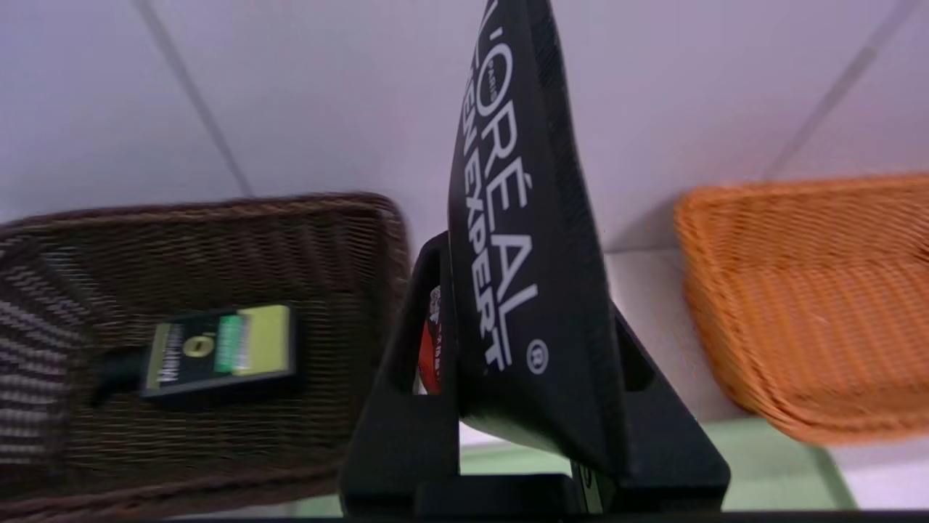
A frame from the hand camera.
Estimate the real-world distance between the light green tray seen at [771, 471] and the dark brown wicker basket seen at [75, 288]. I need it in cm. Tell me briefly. The distance is about 54.3 cm.
